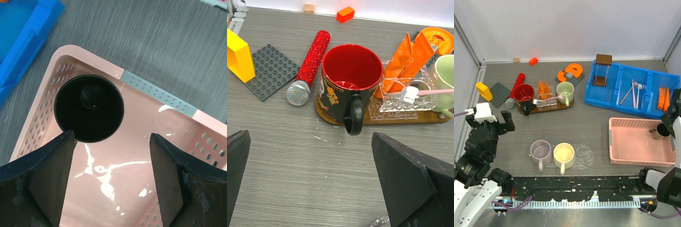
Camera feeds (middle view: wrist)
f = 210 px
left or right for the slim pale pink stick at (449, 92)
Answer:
Right
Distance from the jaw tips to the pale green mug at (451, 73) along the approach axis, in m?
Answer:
0.254 m
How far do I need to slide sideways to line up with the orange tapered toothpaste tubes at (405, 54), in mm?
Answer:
Right: 152 mm
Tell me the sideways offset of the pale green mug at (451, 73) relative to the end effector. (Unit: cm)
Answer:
Right: 28.8 cm
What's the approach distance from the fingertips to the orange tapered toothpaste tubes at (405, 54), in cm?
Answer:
20.8 cm
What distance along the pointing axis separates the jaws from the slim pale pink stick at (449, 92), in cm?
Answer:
15.5 cm
